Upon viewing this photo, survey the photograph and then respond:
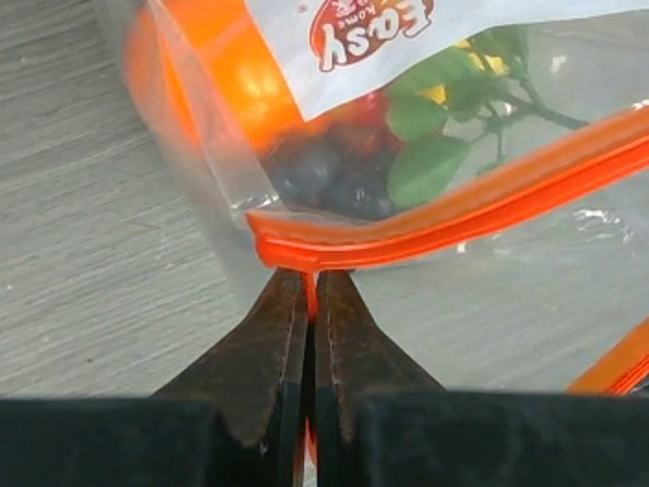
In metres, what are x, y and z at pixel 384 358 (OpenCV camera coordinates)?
(0.008, 0.015, 0.095)

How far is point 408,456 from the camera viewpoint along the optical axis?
3.4 cm

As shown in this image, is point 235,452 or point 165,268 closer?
point 235,452

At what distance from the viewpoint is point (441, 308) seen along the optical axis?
0.391 metres

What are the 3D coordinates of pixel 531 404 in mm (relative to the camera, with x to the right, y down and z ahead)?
(10, 8, 35)

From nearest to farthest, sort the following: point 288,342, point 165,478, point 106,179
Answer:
point 165,478 → point 288,342 → point 106,179

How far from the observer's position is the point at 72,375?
34.9 cm

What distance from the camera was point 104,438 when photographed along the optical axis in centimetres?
3.4

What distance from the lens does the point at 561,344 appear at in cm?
41.9

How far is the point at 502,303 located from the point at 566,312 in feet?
0.138

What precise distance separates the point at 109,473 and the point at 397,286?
352mm

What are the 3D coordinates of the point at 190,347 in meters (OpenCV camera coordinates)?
(-0.066, 0.051, 0.360)

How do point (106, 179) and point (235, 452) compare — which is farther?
point (106, 179)

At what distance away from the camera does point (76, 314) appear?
1.118 ft

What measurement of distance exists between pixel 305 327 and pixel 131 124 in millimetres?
239

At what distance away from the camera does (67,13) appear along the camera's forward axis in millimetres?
303

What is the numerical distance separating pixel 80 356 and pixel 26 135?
0.354 ft

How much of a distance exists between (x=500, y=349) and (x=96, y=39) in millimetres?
266

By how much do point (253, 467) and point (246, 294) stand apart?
309mm

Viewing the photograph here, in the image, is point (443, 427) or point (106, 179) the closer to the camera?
point (443, 427)

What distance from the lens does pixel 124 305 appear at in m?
0.346

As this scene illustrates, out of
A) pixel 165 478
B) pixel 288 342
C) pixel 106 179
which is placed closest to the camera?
pixel 165 478

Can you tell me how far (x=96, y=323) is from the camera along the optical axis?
13.58 inches
